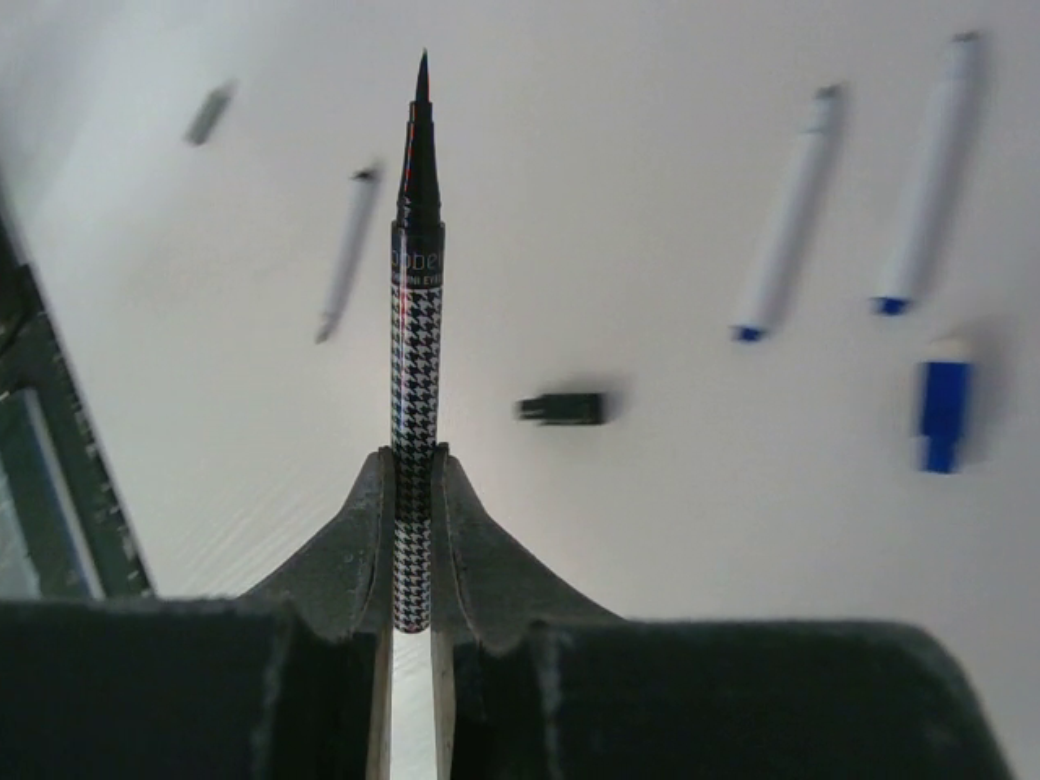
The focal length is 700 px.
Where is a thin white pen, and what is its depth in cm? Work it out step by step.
Location: (793, 212)
Endpoints: (748, 340), (838, 87)
Size in pixels = √((838 − 748)² + (340 − 87)²) = 269 px
True size ≈ 8.8 cm
Distance = focal length × true size ÷ size in pixels = 700 × 8.8 ÷ 269 = 22.9 cm
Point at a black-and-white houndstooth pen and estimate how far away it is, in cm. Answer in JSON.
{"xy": [420, 231], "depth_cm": 12.0}
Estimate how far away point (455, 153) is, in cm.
31.7
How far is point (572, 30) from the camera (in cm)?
28.6
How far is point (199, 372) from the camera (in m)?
0.418
